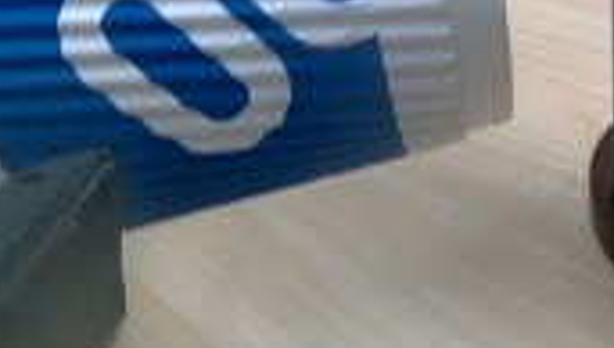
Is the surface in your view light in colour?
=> Yes, it's a pale wood tone.
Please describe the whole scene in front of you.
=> A ribbed object in blue and white, which looks like a paper cup, stretches across the top of the view above a pale wood-grain surface. A dark grey-green block-like part, probably a gripper finger, is at the lower left. Part of a dark brown rounded object shows at the right edge.
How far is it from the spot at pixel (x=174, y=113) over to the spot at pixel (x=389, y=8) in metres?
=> Around 0.031 m, point to point.
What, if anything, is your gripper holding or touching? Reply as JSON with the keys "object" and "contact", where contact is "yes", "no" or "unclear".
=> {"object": "blue and white ribbed cup", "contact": "unclear"}
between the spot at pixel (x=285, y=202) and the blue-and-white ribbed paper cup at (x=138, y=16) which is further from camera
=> The spot at pixel (x=285, y=202) is further away.
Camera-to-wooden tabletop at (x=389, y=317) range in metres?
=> Somewhere near 0.199 m.
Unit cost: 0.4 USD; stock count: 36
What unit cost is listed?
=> The listed unit cost is 0.4 USD.
